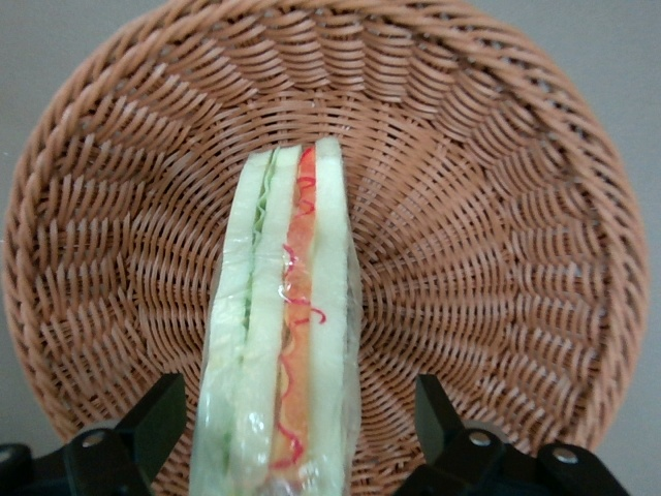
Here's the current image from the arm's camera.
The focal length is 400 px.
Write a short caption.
A sandwich in clear wrapping lies in a round woven basket, with black gripper fingers at the bottom edge.
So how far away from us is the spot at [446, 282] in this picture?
0.218 metres
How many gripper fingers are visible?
Two gripper fingers are visible.
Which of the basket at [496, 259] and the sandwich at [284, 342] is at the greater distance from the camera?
the basket
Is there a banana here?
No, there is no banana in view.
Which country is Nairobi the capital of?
Kenya
